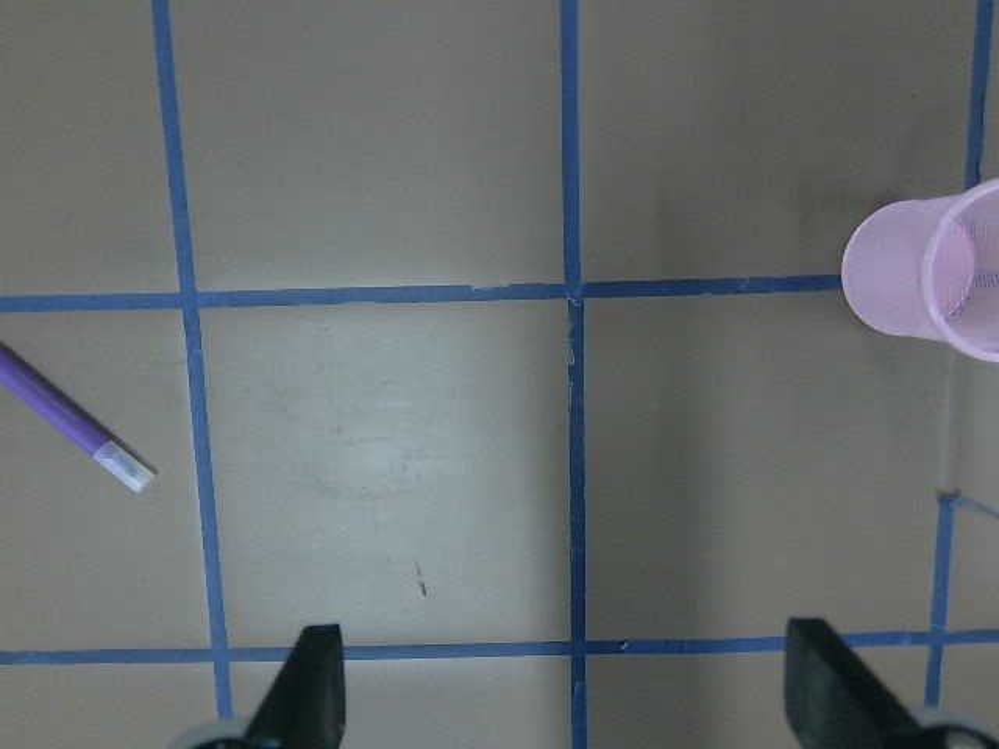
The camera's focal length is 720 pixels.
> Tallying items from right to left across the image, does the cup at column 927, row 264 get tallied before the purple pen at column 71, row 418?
yes
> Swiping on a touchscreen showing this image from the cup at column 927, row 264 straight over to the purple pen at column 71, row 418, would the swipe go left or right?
left
